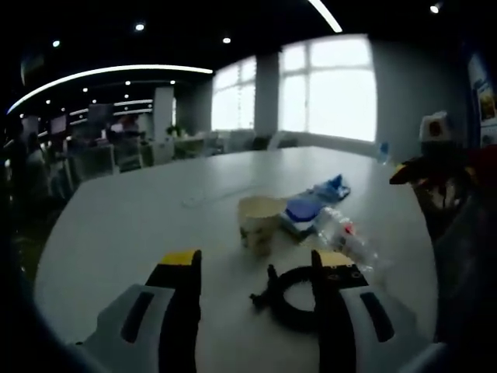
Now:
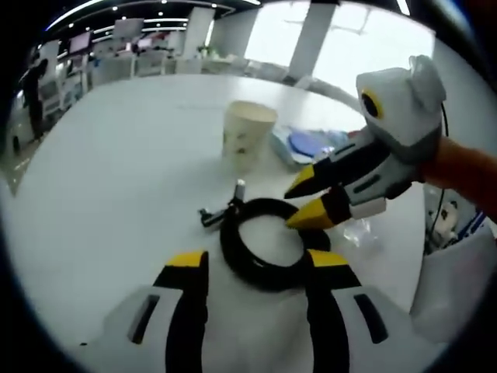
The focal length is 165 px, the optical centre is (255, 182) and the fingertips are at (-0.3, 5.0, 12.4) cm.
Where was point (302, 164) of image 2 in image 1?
[306, 231]
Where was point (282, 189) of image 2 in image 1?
[302, 257]
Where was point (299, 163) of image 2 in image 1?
[303, 231]
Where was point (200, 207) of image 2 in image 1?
[249, 293]
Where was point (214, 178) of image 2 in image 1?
[246, 267]
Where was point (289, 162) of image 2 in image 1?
[296, 234]
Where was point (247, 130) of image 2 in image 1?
[262, 225]
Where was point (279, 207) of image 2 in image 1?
[308, 272]
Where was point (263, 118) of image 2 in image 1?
[273, 212]
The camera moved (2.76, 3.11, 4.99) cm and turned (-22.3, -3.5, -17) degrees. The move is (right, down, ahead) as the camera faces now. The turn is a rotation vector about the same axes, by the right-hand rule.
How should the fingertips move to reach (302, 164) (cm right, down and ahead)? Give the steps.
Same point in image 1: (306, 231)
Lens distortion: too large to triangulate
Depth by eye ~ 25.6 cm
Right of the camera ~ 7.5 cm
Down from the camera ~ -2.9 cm
From the fingertips = (right, down, depth) - fingertips = (7.5, -2.9, 25.6) - (-0.3, 5.0, 12.4) = (7.8, -7.9, 13.2) cm
Between the fingers? no
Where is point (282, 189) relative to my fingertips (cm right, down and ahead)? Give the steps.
Same point in image 1: (302, 257)
Lens distortion: too large to triangulate
Depth by eye ~ 21.7 cm
Right of the camera = (x - centre x) * depth / focal length = (282 - 255) * 21.7 / 165 = 3.6 cm
Down from the camera = (y - centre y) * depth / focal length = (189 - 182) * 21.7 / 165 = 0.9 cm
From the fingertips = (right, down, depth) - fingertips = (3.6, 0.9, 21.7) - (-0.3, 5.0, 12.4) = (3.9, -4.1, 9.3) cm
Between the fingers? no
